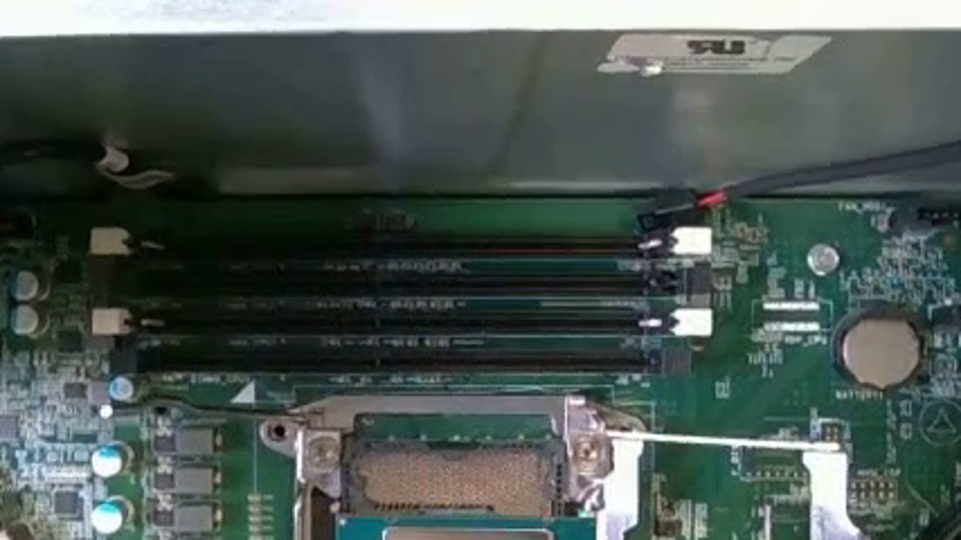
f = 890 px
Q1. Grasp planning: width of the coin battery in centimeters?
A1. Approximately 2.5 cm.

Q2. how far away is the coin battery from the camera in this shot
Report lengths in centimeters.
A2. Approximately 23.6 cm.

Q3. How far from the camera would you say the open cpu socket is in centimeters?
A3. Approximately 23.8 cm.

